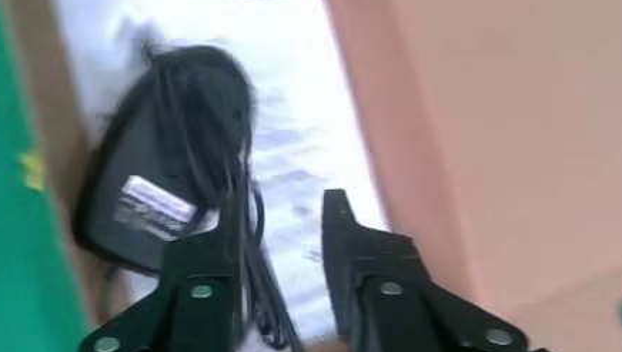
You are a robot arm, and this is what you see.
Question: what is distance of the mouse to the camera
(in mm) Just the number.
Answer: 266

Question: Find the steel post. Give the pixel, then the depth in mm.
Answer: no steel post in view

